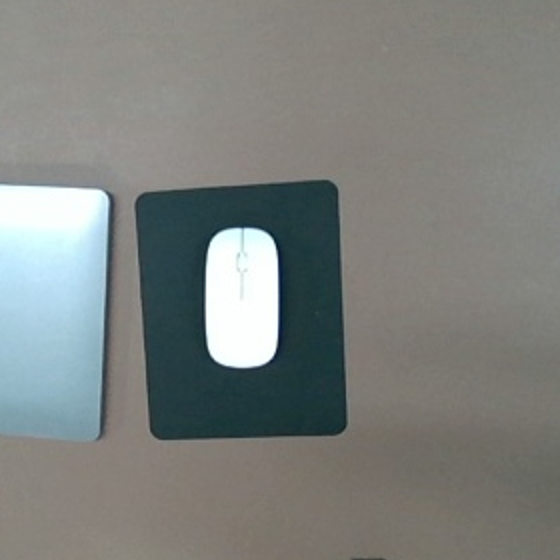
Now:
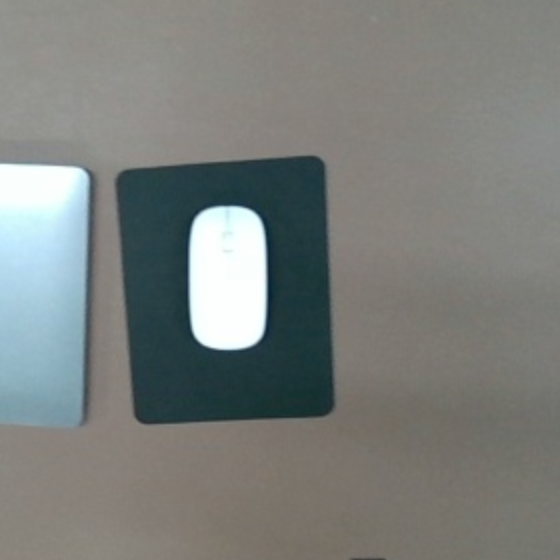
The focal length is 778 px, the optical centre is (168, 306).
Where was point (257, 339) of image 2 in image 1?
[269, 357]
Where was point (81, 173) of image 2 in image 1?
[102, 195]
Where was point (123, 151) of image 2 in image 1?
[142, 174]
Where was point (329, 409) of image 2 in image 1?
[341, 427]
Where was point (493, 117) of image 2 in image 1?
[502, 143]
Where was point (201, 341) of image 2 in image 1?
[215, 358]
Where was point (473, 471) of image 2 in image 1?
[485, 492]
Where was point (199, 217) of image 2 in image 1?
[214, 238]
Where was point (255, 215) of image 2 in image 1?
[268, 237]
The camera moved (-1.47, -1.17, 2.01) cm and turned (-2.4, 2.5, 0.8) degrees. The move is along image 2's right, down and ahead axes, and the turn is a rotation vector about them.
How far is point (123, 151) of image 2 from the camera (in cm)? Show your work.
Match in image 1: (142, 174)
Lens distortion: small
Without the rotation = (142, 174) rotated by (2.4, -2.5, -0.8) degrees = (106, 140)
Shift in x = 106 - 123 = -17 px
Pixels from centre = 106 - 168 = -62 px
Depth = (focal length * move right - pixels from centre * move ahead) / shift = (778 * (-1.47) - (-62) * 2.01) / (-17) = (-1143.66 - (-124.62)) / (-17) = -1019.04 / (-17) = 59.9 cm
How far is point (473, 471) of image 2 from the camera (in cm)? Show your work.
Match in image 1: (485, 492)
Lens distortion: small
Without the rotation = (485, 492) rotated by (2.4, -2.5, -0.8) degrees = (446, 451)
Shift in x = 446 - 473 = -27 px
Pixels from centre = 446 - 168 = 278 px
Depth = (focal length * move right - pixels from centre * move ahead) / shift = (778 * (-1.47) - 278 * 2.01) / (-27) = (-1143.66 - 558.78) / (-27) = -1702.44 / (-27) = 63.1 cm
